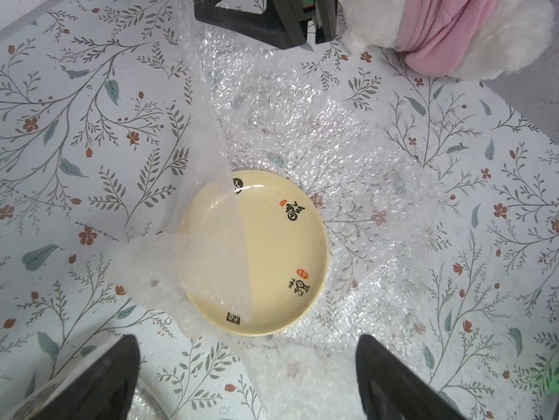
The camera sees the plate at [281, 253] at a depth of 25.3 centimeters.
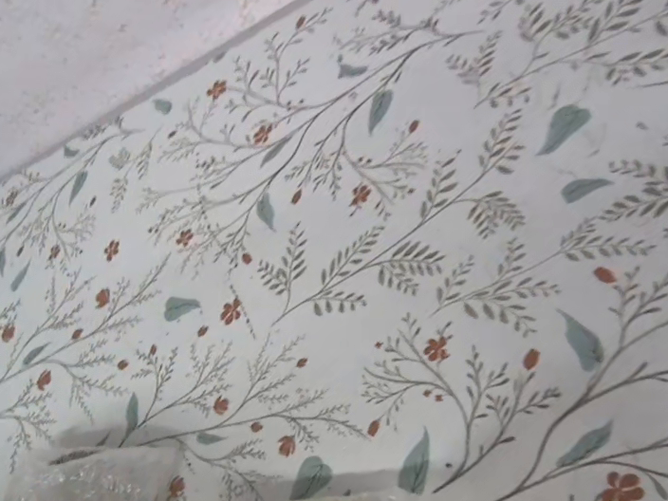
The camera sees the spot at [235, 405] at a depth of 38.0 centimeters.
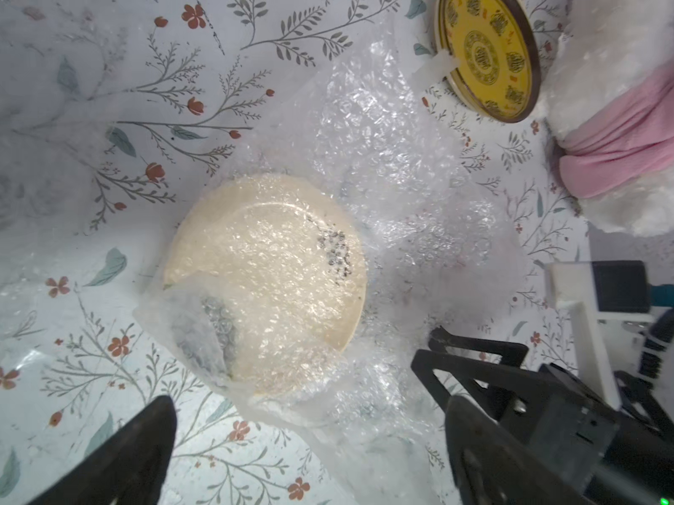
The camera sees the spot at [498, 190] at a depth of 35.1 centimeters.
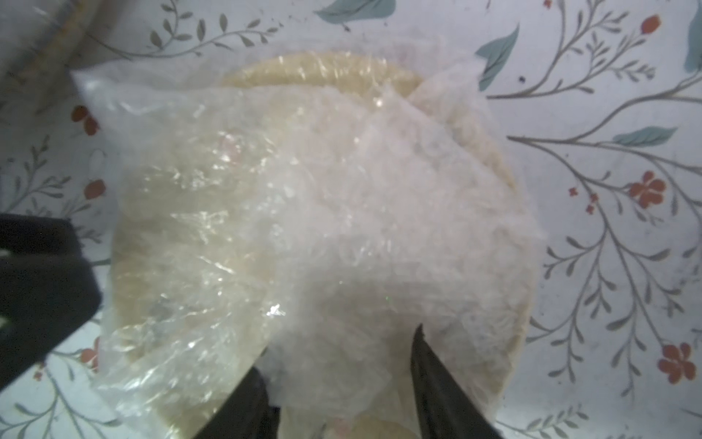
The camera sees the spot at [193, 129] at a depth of 9.0 centimeters.
